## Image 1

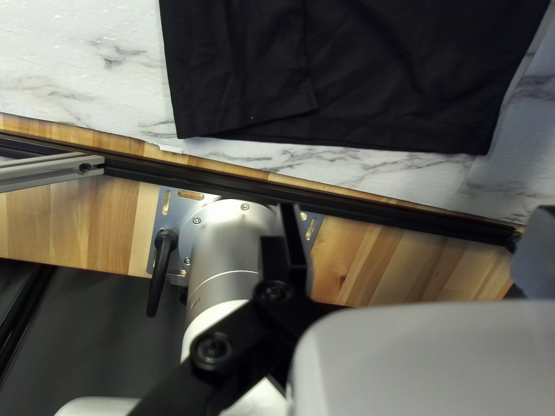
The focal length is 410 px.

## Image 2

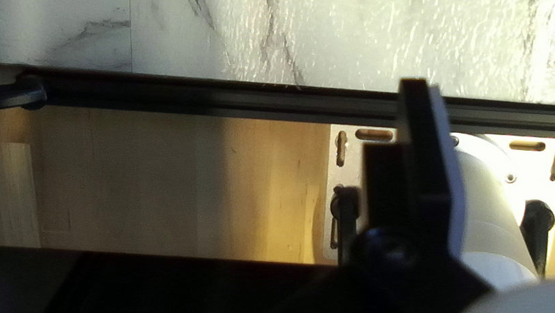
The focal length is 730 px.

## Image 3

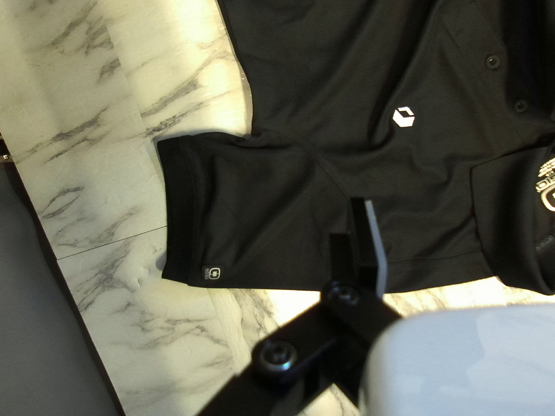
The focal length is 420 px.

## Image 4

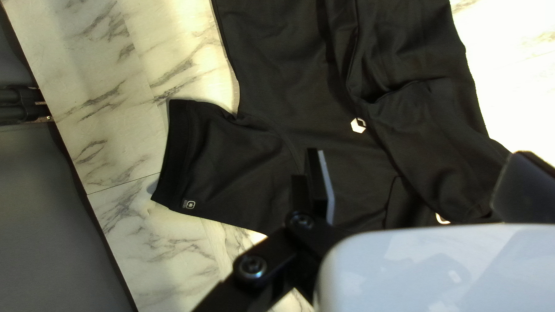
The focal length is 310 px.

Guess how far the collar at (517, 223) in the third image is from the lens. 0.385 m.
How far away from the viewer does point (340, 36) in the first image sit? 0.375 m.
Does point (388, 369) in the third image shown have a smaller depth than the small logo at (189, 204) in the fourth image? Yes.
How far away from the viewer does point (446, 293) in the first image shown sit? 0.566 m.
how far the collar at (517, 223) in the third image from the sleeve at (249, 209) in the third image 0.267 m.
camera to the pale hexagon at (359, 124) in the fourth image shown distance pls 0.418 m.
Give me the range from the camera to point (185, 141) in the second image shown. 0.588 m.
